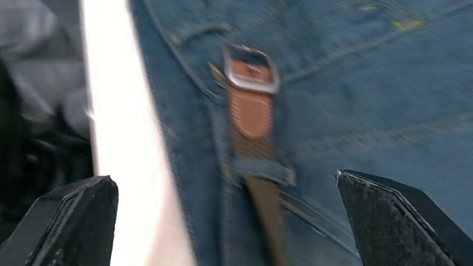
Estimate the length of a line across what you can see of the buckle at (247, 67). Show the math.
True size ≈ 3.1 cm
Opposite edges: (224, 64), (278, 73)
Size in the image = sqrt((278 - 224)^2 + (73 - 64)^2) = 55 px
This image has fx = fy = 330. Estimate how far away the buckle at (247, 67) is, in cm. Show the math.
Depth = focal length * true size / size in the image = 330 * 3.1 / 55 = 18.6 cm
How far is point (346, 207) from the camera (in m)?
0.097
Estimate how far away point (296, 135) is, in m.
0.180
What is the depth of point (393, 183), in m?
0.077
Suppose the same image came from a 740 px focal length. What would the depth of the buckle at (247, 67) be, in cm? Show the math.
Depth = focal length * true size / size in the image = 740 * 3.1 / 55 = 41.7 cm
